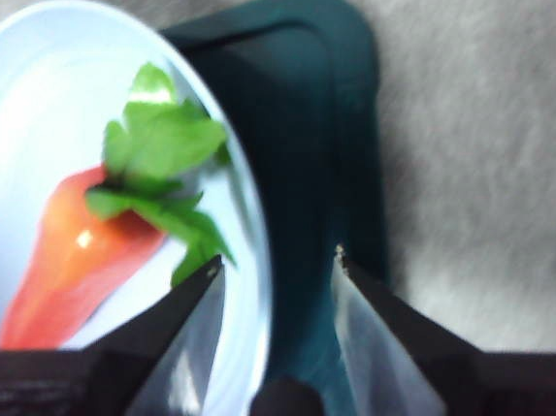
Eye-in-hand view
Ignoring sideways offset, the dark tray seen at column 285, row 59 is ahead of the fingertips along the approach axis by 0.05 metres.
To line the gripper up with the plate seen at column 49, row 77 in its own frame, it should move 0.10 metres to the left and 0.05 metres up.
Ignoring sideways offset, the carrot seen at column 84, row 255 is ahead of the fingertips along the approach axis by 0.03 metres.
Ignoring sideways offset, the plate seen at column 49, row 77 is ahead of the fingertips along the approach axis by 0.09 metres.
